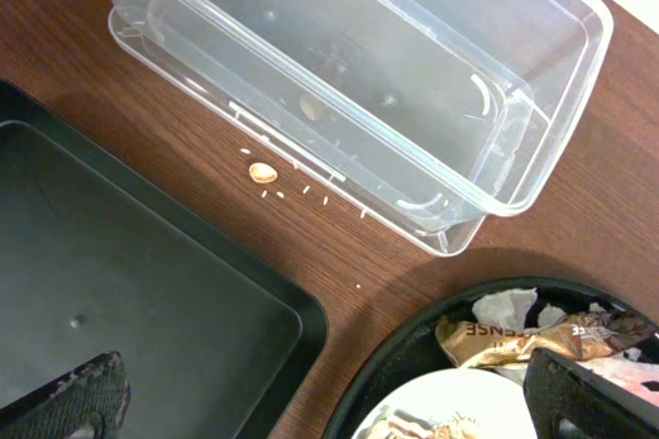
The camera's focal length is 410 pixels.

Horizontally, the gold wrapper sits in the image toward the right.
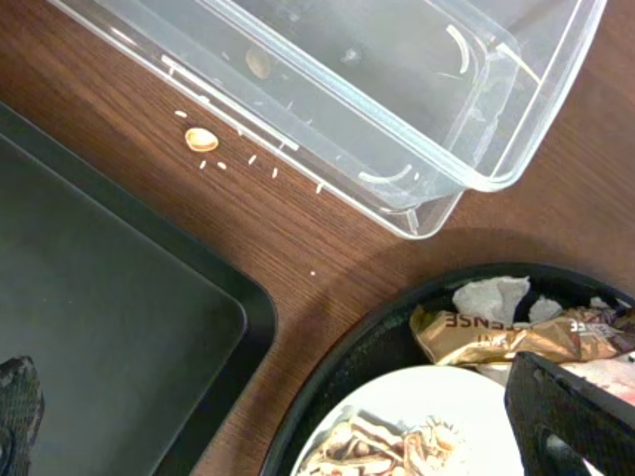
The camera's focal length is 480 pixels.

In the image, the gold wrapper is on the right.
